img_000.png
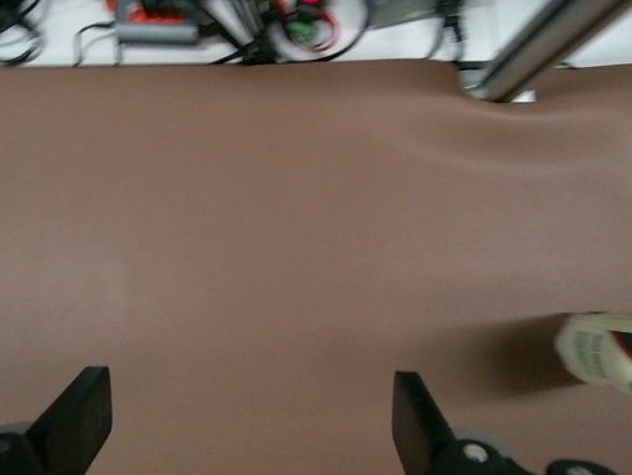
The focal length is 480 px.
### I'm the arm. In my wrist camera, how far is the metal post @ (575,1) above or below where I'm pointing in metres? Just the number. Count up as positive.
0.206

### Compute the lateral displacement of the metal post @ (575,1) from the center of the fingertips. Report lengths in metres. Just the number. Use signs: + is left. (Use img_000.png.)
-0.231

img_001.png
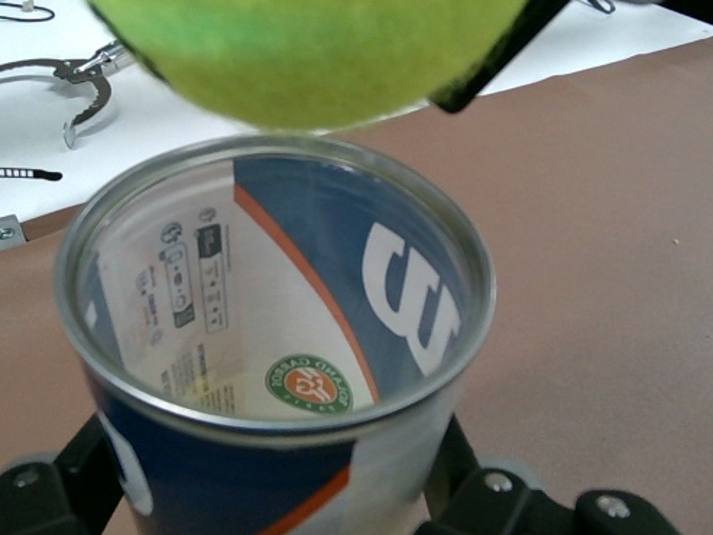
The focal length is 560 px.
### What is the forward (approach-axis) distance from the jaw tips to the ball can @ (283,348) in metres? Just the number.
0.009

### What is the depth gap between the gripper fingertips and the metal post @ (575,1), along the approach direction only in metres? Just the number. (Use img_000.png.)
0.214

